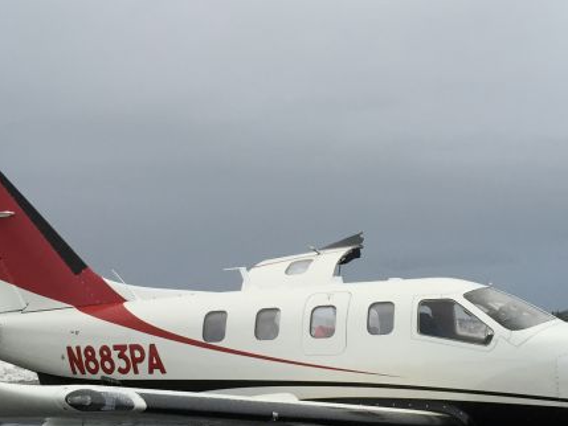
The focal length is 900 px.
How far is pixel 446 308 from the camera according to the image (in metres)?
10.2

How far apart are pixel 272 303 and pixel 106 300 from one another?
8.88ft

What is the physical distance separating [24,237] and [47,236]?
0.32 metres

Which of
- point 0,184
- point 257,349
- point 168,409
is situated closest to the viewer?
point 168,409

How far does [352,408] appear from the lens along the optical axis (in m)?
9.19

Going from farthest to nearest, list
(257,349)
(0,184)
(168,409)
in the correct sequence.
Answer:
1. (0,184)
2. (257,349)
3. (168,409)

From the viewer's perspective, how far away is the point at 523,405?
9654mm

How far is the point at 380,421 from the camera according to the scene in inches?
358

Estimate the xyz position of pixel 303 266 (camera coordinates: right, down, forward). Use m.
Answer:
(0.29, 0.76, 12.72)

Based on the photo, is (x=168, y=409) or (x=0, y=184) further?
(x=0, y=184)

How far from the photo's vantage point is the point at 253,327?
439 inches

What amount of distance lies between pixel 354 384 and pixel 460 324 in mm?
1413

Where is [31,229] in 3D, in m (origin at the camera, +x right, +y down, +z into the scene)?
(-3.60, 0.25, 13.32)

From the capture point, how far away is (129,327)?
1200cm

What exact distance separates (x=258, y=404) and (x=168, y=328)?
3373 mm

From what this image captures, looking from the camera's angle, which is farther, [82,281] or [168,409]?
[82,281]

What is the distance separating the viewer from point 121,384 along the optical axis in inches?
469

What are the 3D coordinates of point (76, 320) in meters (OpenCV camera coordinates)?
(-2.77, 1.46, 12.44)

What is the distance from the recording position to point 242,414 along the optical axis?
836cm

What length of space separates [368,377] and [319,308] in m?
1.06

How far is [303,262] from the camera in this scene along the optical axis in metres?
12.8

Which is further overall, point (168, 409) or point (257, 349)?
point (257, 349)

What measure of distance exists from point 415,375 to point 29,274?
592 centimetres
